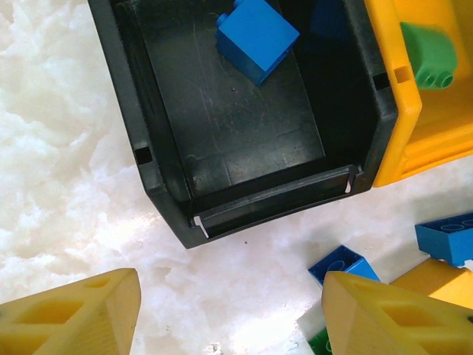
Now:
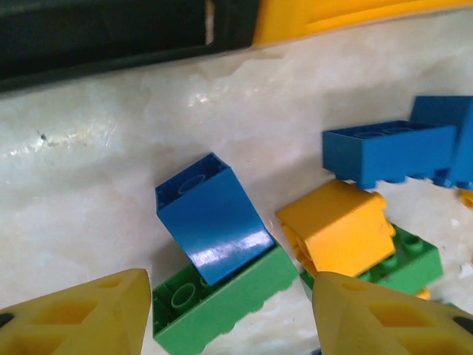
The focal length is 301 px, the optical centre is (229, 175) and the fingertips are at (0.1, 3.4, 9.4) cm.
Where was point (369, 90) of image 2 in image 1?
[445, 194]
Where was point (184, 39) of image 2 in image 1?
[335, 193]
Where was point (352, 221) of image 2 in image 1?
[450, 288]
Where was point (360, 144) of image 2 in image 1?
[446, 236]
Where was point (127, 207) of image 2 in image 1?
[291, 283]
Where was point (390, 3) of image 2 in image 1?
[449, 156]
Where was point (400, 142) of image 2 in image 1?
out of view
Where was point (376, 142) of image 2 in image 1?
[458, 234]
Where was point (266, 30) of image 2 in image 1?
[379, 180]
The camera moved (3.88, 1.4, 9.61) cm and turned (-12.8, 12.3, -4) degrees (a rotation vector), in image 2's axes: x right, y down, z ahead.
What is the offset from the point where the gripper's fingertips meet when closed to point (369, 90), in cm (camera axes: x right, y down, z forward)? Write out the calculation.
Match in image 1: (445, 194)
Lens distortion: small
With the camera's turn undone = (445, 194) rotated by (12.8, -12.3, 4) degrees = (360, 139)
Shift in y = 139 - 90 = 49 px
Pixels from centre = 139 - 175 = -36 px
Depth = (focal length * move down - pixels from centre * move ahead) / shift = (301 * 1.4 - (-36) * 9.61) / 49 = (421.4 - (-345.96)) / 49 = 767.36 / 49 = 15.7 cm
Right of the camera = (x - centre x) * depth / focal length = (369 - 229) * 15.7 / 301 = 7.3 cm
Down from the camera = (y - centre y) * depth / focal length = (90 - 175) * 15.7 / 301 = -4.4 cm
Offset = (right, down, depth) - fingertips = (7.3, -4.4, 15.7) - (0.1, 3.4, 9.4) = (7.2, -7.8, 6.3) cm
Is that point where the fingertips would close? no
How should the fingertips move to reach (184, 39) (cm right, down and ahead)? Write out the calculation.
Match in image 1: (335, 193)
Lens distortion: small
With the camera's turn undone = (335, 193) rotated by (12.8, -12.3, 4) degrees = (268, 131)
Shift in y = 131 - 39 = 92 px
Pixels from centre = 131 - 175 = -44 px
Depth = (focal length * move down - pixels from centre * move ahead) / shift = (301 * 1.4 - (-44) * 9.61) / 92 = (421.4 - (-422.84)) / 92 = 844.24 / 92 = 9.2 cm
Right of the camera = (x - centre x) * depth / focal length = (184 - 229) * 9.2 / 301 = -1.4 cm
Down from the camera = (y - centre y) * depth / focal length = (39 - 175) * 9.2 / 301 = -4.2 cm
Offset = (right, down, depth) - fingertips = (-1.4, -4.2, 9.2) - (0.1, 3.4, 9.4) = (-1.5, -7.6, -0.2) cm
Is that point where the fingertips would close? no
